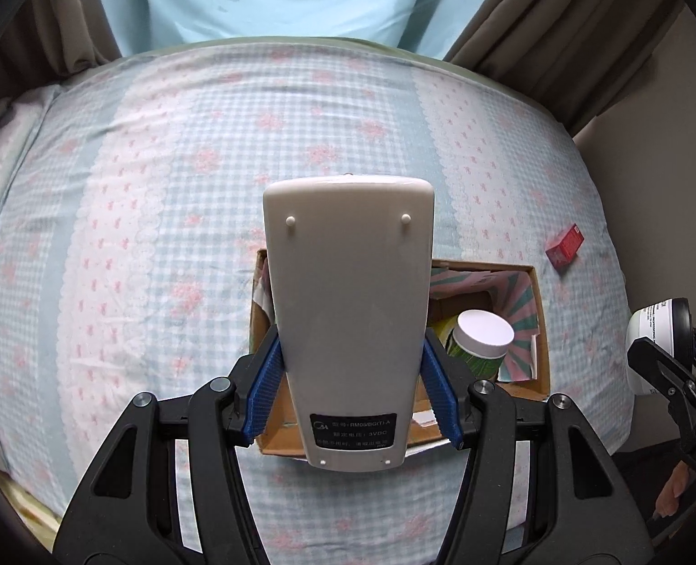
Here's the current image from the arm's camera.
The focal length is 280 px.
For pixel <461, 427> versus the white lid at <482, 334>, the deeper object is the white lid at <482, 334>.
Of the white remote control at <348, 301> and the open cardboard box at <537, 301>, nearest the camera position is the white remote control.
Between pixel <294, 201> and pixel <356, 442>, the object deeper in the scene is pixel <356, 442>.
